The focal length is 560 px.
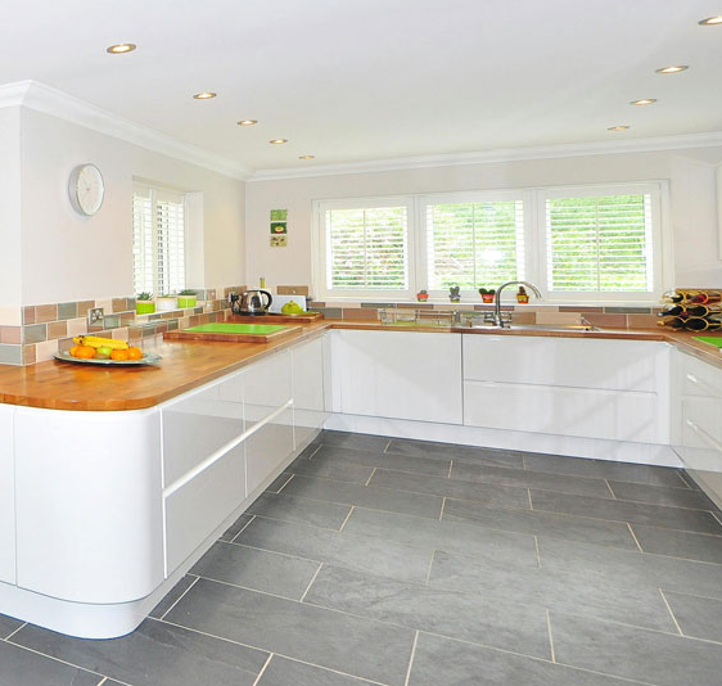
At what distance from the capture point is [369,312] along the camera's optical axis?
4701 millimetres

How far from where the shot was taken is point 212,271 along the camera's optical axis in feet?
14.1

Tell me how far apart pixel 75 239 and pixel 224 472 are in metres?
1.47

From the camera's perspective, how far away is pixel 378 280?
470cm

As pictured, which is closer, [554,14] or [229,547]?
[554,14]

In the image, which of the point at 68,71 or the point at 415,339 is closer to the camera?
the point at 68,71

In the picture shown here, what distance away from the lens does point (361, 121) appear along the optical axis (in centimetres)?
327

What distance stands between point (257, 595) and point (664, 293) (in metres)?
3.45

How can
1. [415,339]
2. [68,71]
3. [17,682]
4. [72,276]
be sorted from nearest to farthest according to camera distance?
[17,682] → [68,71] → [72,276] → [415,339]

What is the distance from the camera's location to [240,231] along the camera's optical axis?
4.80 metres

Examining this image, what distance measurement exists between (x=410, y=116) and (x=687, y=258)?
228 cm

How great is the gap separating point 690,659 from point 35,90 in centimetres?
338

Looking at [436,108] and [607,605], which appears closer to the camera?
[607,605]

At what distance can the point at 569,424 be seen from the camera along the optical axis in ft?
12.6

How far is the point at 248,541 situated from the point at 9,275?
1.68 metres

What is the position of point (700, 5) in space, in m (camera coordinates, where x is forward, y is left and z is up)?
(1.92, -1.17, 1.17)

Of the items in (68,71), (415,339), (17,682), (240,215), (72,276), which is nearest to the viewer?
(17,682)

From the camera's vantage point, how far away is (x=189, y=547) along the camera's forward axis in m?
2.26

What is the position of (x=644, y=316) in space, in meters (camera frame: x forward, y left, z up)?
(4.19, -2.01, 0.21)

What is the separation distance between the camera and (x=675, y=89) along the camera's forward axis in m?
2.87

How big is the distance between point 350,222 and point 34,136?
2662 millimetres

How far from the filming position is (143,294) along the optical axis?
3.66 meters

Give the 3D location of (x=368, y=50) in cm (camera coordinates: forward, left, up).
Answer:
(220, -3, 120)
